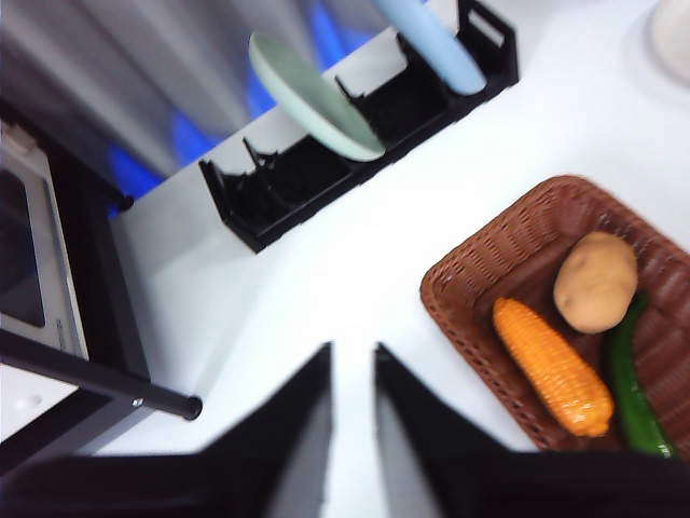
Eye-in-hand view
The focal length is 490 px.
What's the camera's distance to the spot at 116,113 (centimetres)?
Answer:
67.2 cm
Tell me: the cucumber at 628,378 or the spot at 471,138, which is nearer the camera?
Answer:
the cucumber at 628,378
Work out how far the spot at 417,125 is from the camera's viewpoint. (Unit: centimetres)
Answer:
62.9 cm
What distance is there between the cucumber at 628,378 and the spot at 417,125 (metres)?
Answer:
0.381 m
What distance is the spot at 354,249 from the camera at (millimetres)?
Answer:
602 mm
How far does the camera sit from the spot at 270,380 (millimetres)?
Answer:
558 mm
